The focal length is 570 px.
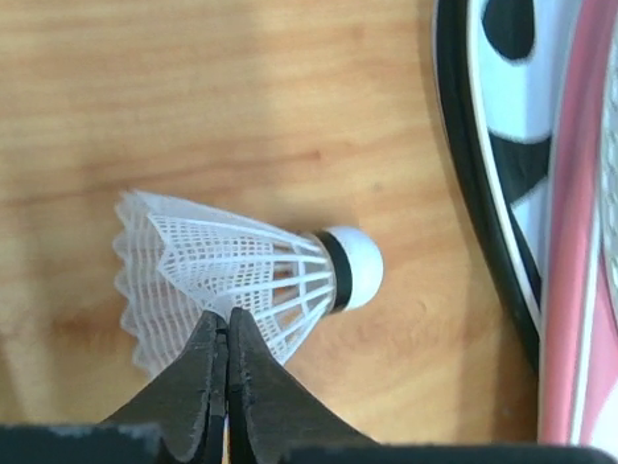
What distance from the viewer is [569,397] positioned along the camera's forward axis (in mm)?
192

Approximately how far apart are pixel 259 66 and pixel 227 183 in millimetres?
39

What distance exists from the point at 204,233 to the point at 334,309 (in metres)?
0.046

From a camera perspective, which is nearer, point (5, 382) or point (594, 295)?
point (5, 382)

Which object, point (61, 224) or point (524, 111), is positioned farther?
point (524, 111)

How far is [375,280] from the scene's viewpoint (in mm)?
184

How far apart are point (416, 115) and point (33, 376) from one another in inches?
6.02

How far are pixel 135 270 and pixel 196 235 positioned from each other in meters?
0.023

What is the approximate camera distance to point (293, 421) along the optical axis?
79 millimetres

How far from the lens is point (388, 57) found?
0.668ft

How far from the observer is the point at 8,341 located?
157mm

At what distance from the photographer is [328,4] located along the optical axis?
195 mm

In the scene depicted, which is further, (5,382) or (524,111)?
(524,111)

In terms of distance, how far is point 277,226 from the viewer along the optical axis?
18.9 centimetres

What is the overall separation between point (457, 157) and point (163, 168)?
103mm

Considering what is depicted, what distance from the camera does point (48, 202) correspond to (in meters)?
0.161

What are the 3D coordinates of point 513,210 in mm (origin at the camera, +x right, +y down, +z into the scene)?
(67, -7, 202)

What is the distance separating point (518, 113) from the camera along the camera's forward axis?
0.200 meters

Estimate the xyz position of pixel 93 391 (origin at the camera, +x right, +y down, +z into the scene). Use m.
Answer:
(-0.066, 0.049, 0.166)

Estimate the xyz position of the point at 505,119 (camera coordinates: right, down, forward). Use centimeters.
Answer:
(6.3, -3.7, 19.8)
